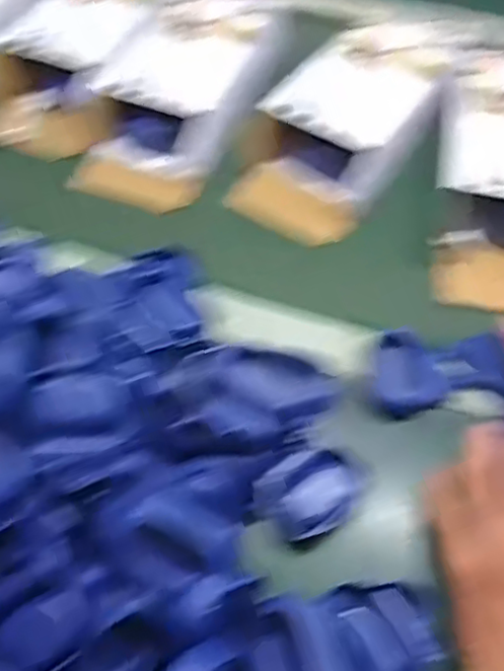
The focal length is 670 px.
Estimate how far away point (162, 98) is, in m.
0.576
